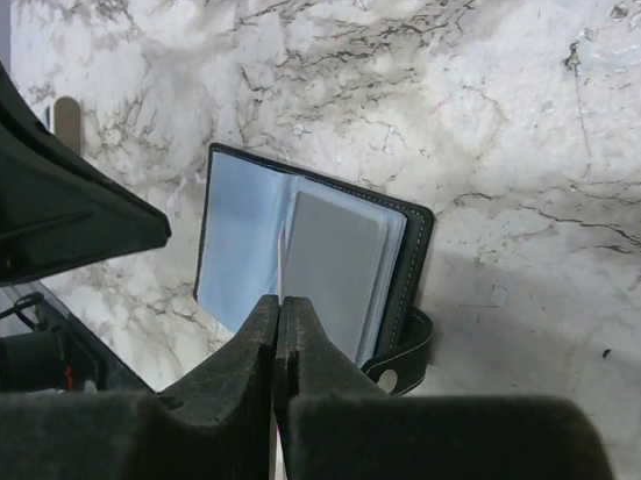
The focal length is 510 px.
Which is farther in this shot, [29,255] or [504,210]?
[29,255]

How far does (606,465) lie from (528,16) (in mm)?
175

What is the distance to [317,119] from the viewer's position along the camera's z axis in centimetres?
24.9

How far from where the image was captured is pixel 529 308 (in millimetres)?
179

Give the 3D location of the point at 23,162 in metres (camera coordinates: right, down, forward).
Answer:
(-0.130, -0.034, 0.217)

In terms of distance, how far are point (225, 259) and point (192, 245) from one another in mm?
56

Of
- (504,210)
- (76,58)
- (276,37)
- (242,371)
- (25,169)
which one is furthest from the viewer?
(76,58)

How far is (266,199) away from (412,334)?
10.5 centimetres

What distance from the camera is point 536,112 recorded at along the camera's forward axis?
0.173 metres

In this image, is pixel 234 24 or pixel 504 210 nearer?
pixel 504 210

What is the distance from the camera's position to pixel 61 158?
234 millimetres

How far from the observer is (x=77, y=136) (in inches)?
18.56

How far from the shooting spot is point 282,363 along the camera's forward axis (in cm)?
9.3

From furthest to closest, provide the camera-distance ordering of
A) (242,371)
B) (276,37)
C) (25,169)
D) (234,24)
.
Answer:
(234,24)
(276,37)
(25,169)
(242,371)

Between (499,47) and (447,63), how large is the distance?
21mm

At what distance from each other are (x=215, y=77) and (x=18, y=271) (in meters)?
0.158

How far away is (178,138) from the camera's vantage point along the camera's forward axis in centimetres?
34.5

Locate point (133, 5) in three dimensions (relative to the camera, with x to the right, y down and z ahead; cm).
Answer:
(-14.4, -18.1, 38.4)

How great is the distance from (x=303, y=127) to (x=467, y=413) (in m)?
0.234

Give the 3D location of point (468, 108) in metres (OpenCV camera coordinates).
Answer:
(0.055, -0.049, 0.191)

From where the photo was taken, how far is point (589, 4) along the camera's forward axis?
0.159 metres

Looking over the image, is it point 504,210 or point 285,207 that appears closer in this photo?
point 504,210

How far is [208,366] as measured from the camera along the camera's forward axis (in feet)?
0.298
